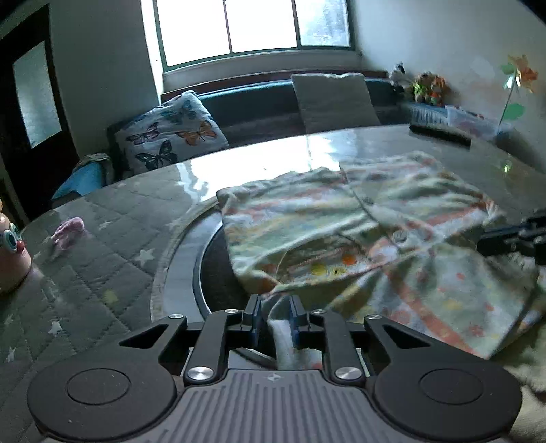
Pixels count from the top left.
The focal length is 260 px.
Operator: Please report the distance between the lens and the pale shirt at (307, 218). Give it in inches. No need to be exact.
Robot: About 11 in.
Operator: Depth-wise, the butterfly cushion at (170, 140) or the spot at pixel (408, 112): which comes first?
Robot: The butterfly cushion at (170, 140).
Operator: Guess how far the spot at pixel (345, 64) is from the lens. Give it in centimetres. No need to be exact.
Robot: About 220 cm.
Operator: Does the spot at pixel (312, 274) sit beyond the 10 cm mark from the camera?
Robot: Yes.
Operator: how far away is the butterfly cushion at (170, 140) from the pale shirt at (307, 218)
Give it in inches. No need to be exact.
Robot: About 53 in.
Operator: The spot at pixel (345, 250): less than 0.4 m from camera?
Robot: Yes.
